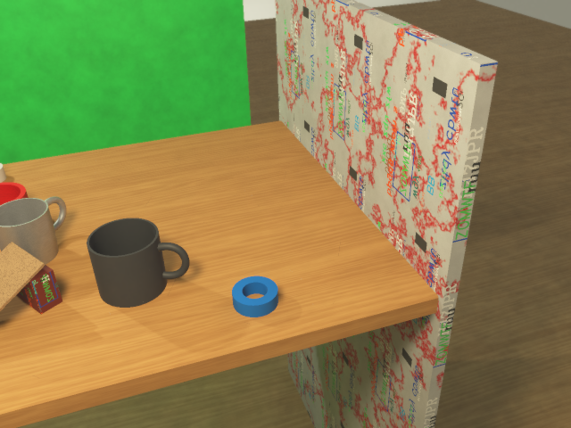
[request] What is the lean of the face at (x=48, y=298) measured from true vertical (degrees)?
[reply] About 0°
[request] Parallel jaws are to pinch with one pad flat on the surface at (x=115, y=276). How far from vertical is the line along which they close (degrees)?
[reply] About 90°
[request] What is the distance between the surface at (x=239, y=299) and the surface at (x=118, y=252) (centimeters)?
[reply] About 19 cm
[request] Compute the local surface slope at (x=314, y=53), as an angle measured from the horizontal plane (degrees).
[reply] About 90°
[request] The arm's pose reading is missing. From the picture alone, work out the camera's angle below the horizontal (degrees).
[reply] About 32°
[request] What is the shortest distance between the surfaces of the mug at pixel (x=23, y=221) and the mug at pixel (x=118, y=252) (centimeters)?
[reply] About 10 cm
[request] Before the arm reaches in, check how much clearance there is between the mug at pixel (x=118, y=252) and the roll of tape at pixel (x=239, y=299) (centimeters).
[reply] About 6 cm
